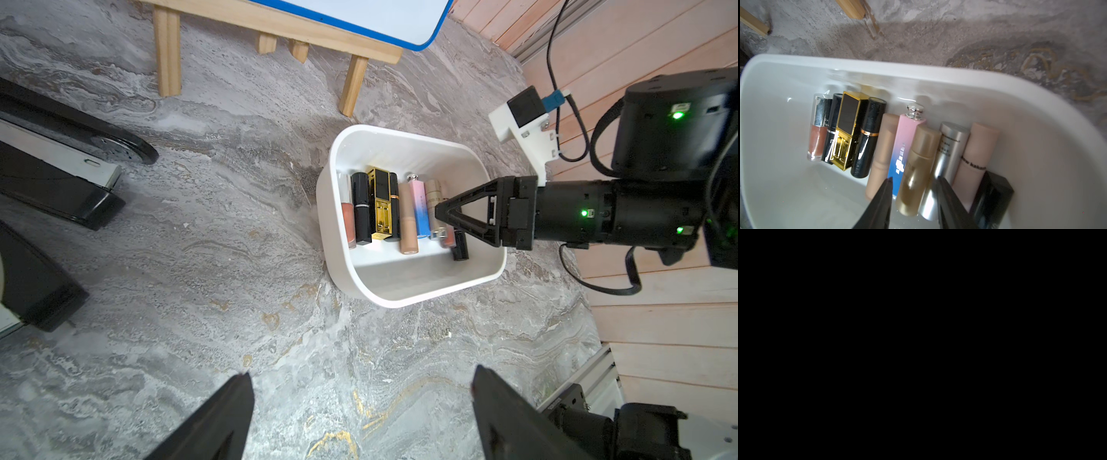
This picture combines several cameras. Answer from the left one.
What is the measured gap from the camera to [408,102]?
15.64 inches

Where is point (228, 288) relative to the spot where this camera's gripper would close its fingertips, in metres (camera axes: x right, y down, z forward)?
(-0.111, -0.009, 0.119)

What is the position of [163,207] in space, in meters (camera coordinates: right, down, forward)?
(-0.155, -0.021, 0.202)

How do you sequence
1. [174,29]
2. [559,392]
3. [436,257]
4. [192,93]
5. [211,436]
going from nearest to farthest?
[211,436]
[174,29]
[192,93]
[436,257]
[559,392]

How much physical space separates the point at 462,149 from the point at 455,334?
0.224 m

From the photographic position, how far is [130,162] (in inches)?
7.62

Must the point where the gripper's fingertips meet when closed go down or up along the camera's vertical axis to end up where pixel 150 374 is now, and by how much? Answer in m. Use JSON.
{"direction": "down", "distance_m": 0.039}

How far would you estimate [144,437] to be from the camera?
0.553 ft

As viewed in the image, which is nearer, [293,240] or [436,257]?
[293,240]

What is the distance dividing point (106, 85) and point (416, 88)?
1.236ft

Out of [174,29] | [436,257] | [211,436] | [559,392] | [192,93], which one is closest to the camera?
[211,436]

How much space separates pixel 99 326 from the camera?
169 mm

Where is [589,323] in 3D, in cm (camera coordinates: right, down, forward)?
(50.1, 18.2, 56.6)

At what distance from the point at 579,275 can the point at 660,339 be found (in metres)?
0.175

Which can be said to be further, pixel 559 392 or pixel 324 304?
pixel 559 392

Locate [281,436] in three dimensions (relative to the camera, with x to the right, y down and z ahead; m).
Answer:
(-0.066, 0.153, 0.209)

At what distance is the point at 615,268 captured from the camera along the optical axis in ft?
1.881

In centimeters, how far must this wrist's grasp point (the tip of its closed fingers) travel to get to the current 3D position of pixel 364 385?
18.5

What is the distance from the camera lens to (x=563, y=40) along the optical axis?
62.5cm

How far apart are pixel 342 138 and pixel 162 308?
18.7 cm

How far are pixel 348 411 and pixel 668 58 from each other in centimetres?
81.7

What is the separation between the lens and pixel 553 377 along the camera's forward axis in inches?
17.38

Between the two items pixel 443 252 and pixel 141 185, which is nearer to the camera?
pixel 141 185

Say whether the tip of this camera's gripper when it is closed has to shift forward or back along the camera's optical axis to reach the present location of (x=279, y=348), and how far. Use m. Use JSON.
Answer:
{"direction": "forward", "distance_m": 0.128}

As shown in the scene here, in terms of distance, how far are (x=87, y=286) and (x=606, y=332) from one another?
875 mm

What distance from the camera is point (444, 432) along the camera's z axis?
29.5 cm

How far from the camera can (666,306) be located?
52.1 centimetres
